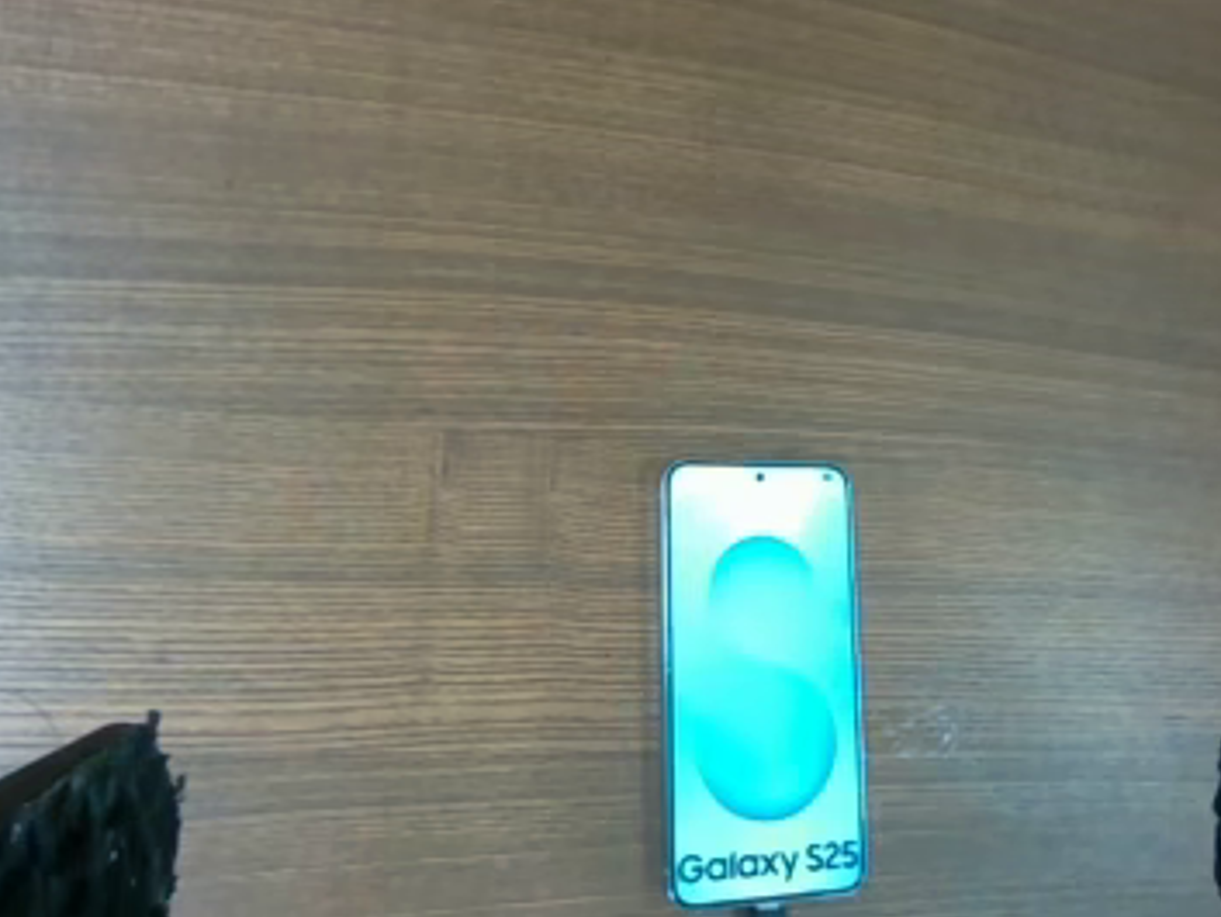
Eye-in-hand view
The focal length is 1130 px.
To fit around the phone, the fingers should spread 7 centimeters.
